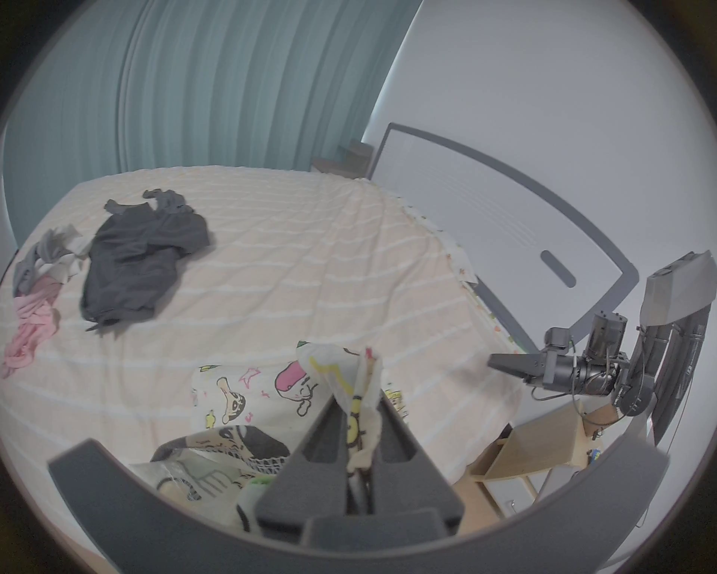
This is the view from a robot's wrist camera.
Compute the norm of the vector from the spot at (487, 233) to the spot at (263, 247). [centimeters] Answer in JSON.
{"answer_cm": 79.5}
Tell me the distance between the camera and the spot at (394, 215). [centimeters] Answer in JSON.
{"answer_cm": 66.2}
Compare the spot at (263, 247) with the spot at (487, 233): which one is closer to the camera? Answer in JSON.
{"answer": "spot at (263, 247)"}
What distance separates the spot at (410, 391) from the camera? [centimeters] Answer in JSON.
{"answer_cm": 32.4}
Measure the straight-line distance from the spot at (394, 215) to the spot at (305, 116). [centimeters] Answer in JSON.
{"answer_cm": 113.9}
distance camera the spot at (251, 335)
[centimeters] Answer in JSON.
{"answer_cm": 30.3}
